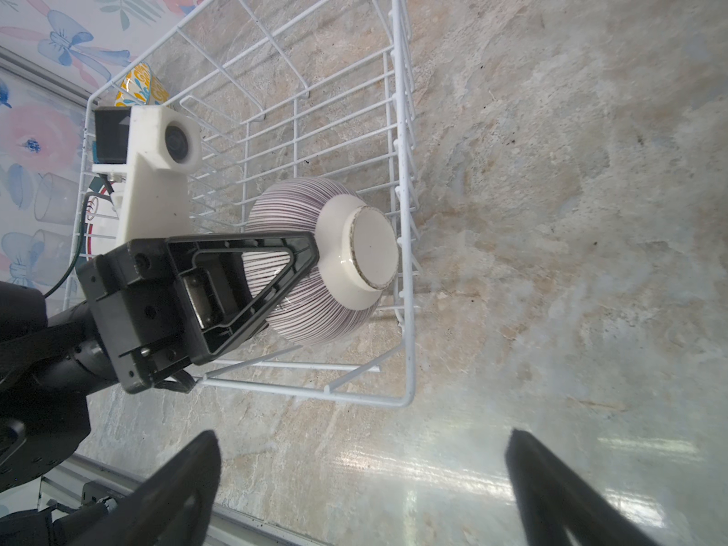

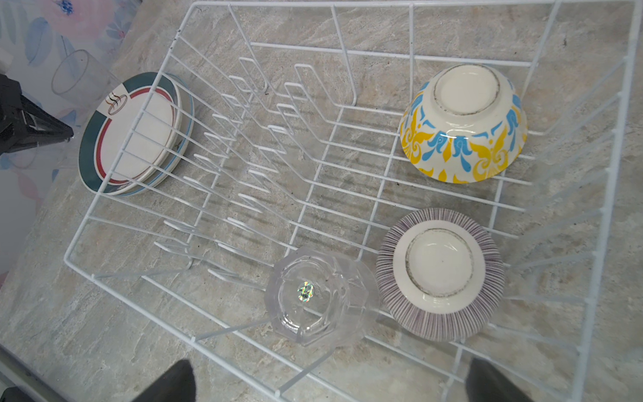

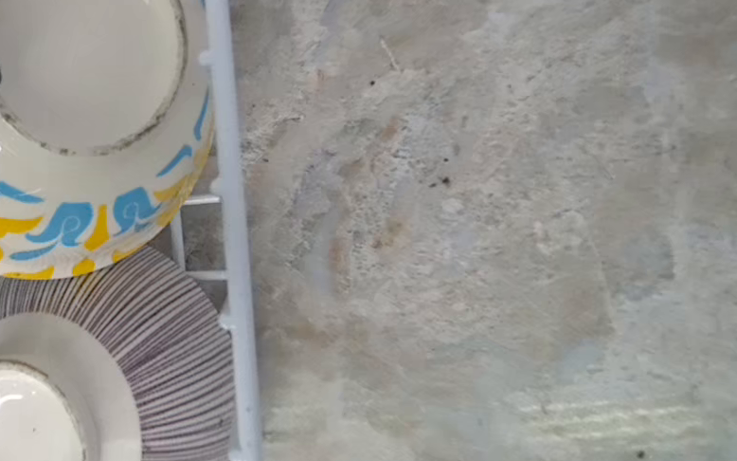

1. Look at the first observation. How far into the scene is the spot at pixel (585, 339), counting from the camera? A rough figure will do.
8 inches
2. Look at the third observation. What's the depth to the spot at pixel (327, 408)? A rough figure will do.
10 inches
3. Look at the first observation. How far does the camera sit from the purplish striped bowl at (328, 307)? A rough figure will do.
7 inches
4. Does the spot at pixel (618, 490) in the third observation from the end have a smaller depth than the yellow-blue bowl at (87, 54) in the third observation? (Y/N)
N
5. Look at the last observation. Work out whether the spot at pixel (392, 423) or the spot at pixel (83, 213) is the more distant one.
The spot at pixel (392, 423)
